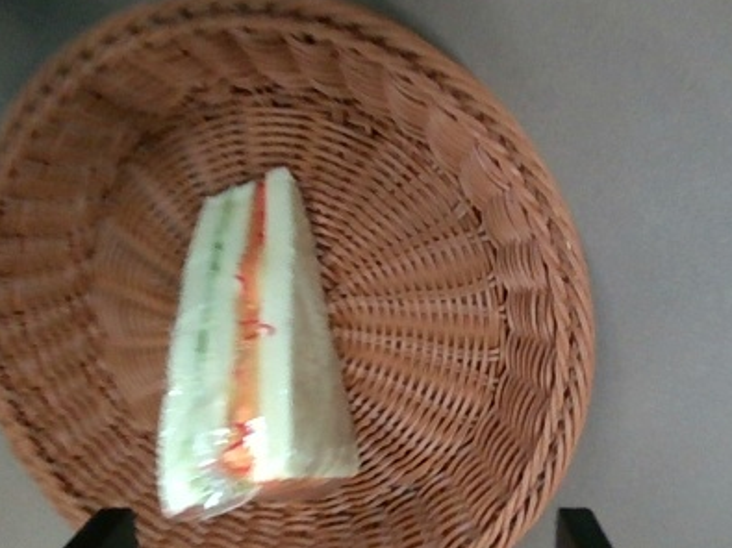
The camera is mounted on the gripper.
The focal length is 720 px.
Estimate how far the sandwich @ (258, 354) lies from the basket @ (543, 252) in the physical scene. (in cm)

Close to 11.5 cm.

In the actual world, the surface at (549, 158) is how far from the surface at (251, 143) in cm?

13.8 cm

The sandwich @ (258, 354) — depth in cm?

Roughly 27.0 cm from the viewpoint.

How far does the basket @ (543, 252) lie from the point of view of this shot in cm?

Looks like 27.4 cm.

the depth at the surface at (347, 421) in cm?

Around 33.4 cm.

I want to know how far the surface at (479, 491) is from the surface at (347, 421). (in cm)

approx 6.9 cm

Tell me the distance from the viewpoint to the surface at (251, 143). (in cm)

34.1 cm or so.

